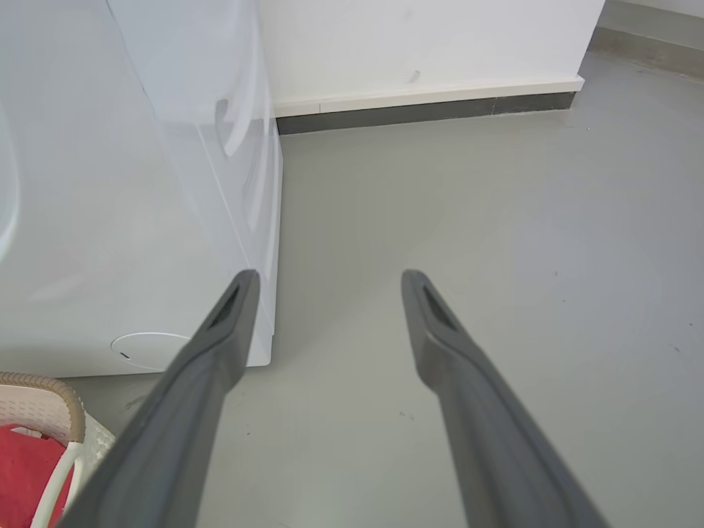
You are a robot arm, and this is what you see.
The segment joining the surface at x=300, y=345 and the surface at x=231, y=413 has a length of 125 mm.
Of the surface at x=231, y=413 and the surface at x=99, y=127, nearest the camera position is the surface at x=99, y=127.
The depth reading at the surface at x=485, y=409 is 70 mm.
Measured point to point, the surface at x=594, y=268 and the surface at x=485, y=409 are 613 mm apart.
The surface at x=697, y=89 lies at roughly 913 mm from the camera.
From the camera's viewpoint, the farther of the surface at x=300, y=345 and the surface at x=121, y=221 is the surface at x=300, y=345.
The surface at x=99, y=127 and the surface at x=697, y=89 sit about 1285 mm from each other.
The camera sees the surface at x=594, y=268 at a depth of 576 mm.
